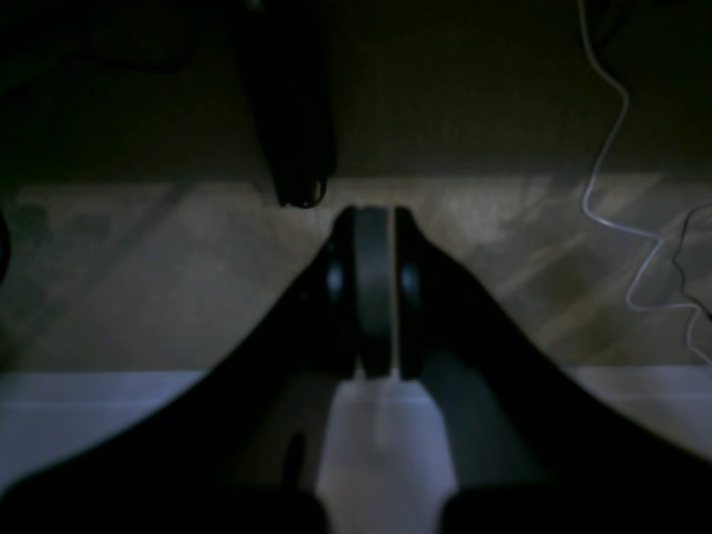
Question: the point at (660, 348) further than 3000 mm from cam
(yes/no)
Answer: no

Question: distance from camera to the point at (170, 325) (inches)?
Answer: 39.9 in

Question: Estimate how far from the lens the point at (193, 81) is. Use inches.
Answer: 24.5 in

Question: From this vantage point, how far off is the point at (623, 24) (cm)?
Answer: 53.5 cm

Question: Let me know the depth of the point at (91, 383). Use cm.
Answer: 118.6 cm

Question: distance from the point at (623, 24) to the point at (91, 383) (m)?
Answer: 1.442 m

